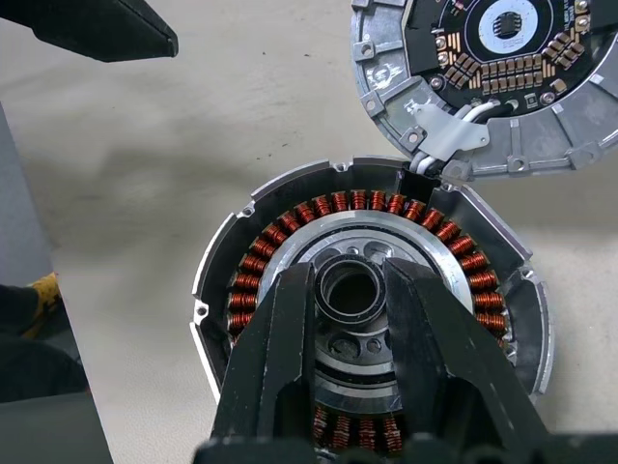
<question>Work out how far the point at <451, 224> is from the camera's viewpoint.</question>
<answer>109 millimeters</answer>
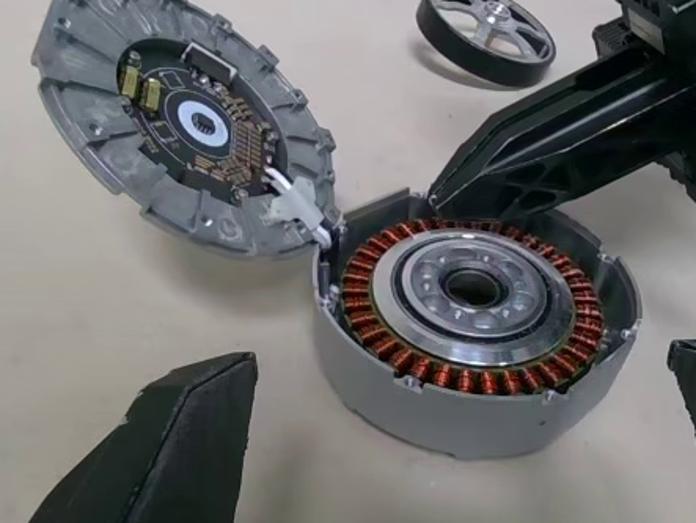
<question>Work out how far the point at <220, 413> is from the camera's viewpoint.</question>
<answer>86 millimeters</answer>
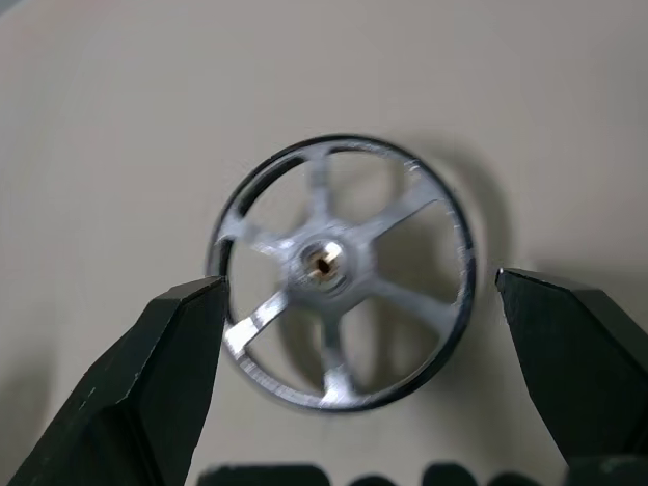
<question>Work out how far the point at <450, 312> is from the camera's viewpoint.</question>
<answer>106 millimeters</answer>
